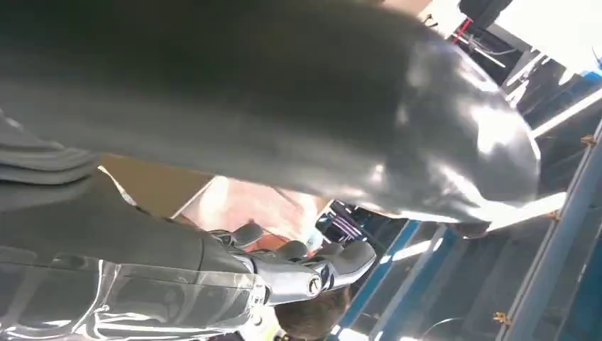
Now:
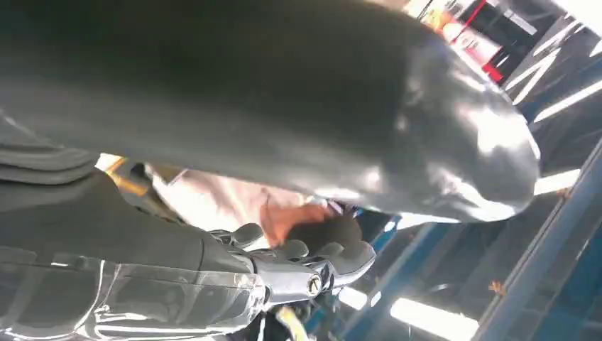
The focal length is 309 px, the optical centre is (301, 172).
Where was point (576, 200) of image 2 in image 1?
[567, 223]
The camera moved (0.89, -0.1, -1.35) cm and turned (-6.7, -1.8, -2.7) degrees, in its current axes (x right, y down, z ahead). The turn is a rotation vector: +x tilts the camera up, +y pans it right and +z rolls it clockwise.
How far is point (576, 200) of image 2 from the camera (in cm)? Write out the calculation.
Match in image 1: (567, 223)
Lens distortion: small
With the camera's turn undone = (567, 223) rotated by (6.7, 1.8, 2.7) degrees = (578, 200)
Disparity in x = 578 − 576 = 2 px, too small to triangulate
Depth ≈ 224.7 cm
